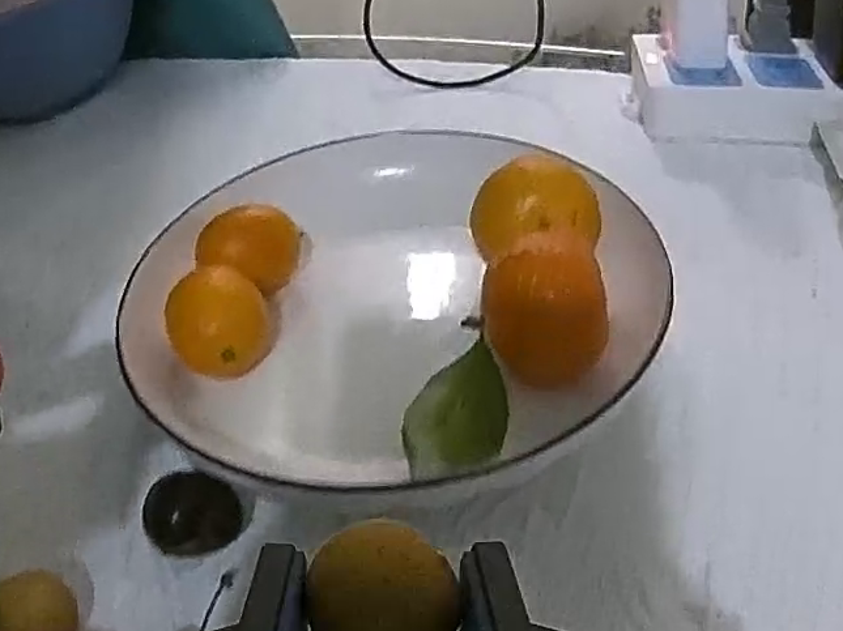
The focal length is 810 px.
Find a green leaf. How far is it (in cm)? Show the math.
Pixel: (458, 404)
Endpoints: (402, 416), (507, 395)
Size in pixels = sqrt((507 - 402)^2 + (416 - 395)^2) = 107 px
Actual size: about 3.1 cm
Depth = focal length * actual size / size in pixels = 810 * 3.1 / 107 = 23.5 cm
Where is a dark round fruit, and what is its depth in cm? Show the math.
Pixel: (192, 515)
Endpoints: (141, 514), (247, 514)
Size in pixels = 247 - 141 = 106 px
Actual size: about 3.0 cm
Depth = focal length * actual size / size in pixels = 810 * 3.0 / 106 = 22.9 cm
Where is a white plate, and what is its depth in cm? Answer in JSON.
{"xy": [157, 339], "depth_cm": 25.7}
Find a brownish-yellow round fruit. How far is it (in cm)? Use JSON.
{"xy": [386, 600], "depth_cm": 10.9}
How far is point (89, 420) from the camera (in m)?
0.266
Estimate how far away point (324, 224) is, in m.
0.312
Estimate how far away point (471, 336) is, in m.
0.265
